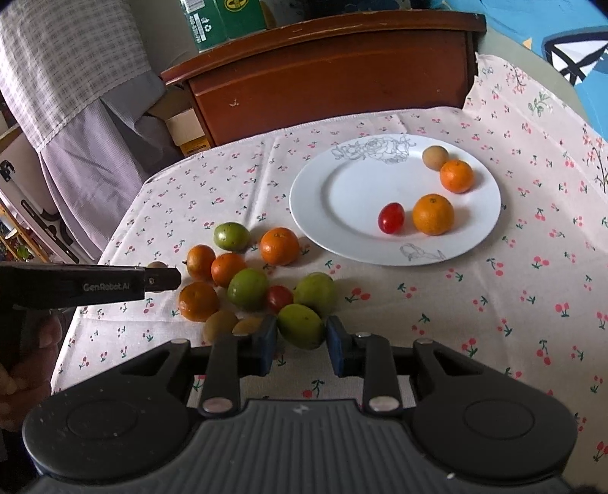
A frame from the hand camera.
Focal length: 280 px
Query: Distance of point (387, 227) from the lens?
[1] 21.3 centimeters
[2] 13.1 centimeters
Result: 1
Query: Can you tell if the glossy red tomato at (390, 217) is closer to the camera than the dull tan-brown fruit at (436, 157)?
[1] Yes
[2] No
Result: 1
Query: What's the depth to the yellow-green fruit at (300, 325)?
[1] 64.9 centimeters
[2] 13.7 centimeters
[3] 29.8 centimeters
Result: 2
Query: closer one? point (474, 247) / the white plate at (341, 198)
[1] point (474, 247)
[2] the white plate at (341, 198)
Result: 1
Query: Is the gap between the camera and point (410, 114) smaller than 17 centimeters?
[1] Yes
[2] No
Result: 2
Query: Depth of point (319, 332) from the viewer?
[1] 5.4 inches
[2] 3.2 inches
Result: 1
